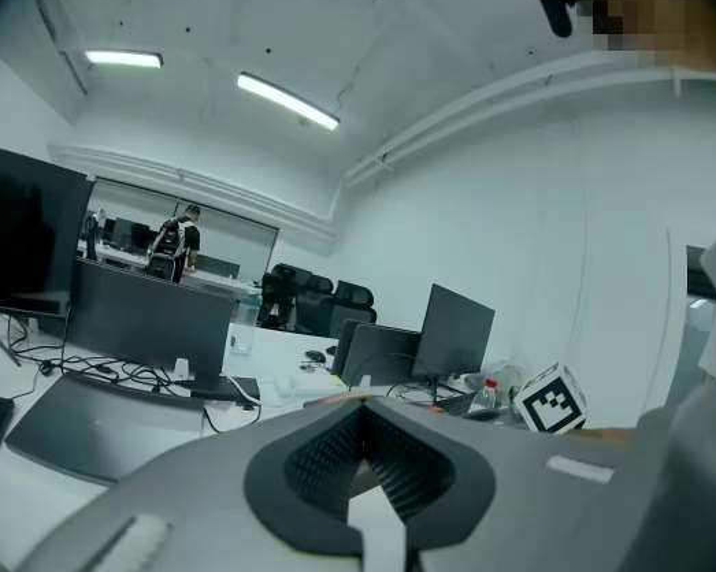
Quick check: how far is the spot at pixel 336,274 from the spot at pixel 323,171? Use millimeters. 1849
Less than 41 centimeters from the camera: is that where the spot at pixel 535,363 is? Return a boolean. False
